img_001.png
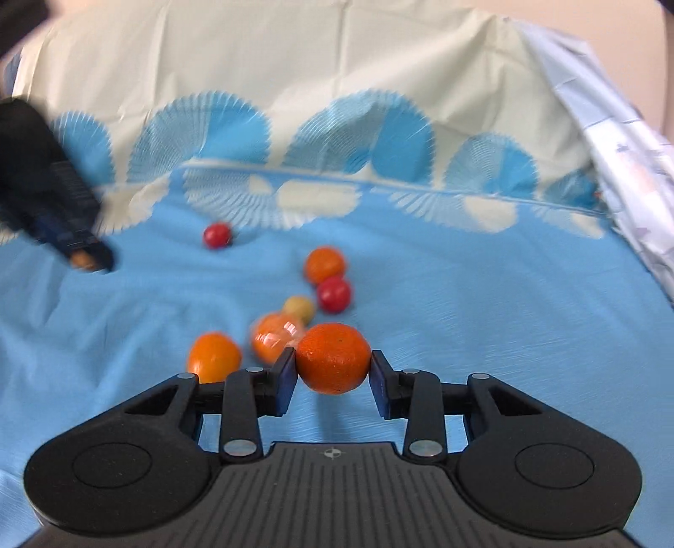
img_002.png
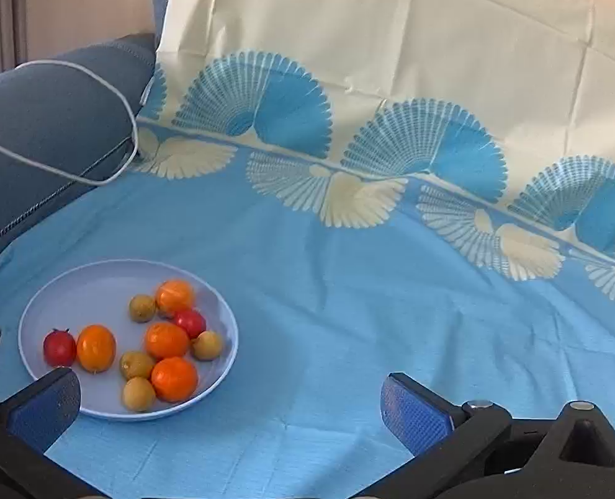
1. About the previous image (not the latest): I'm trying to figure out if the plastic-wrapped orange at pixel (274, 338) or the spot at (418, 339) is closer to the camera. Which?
The plastic-wrapped orange at pixel (274, 338)
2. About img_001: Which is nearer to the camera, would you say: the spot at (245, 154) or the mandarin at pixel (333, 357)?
The mandarin at pixel (333, 357)
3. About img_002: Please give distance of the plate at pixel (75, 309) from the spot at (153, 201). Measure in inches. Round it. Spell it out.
Nine inches
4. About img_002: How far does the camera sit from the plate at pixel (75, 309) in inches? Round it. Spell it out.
Sixteen inches
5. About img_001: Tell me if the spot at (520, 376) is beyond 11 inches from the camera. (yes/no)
No
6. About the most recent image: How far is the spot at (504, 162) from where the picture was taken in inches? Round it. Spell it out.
Twenty-seven inches
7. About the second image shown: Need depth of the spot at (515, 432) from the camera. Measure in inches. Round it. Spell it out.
Three inches
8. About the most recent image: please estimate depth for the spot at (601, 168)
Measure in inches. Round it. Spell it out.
Twenty-six inches
